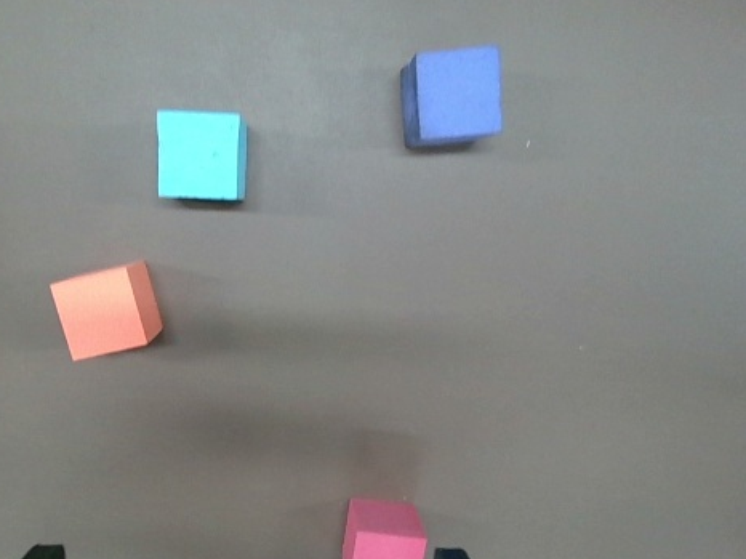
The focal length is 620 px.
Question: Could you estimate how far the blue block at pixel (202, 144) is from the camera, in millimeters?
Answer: 438 millimeters.

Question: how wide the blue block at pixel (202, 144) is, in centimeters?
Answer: 6.1 centimeters.

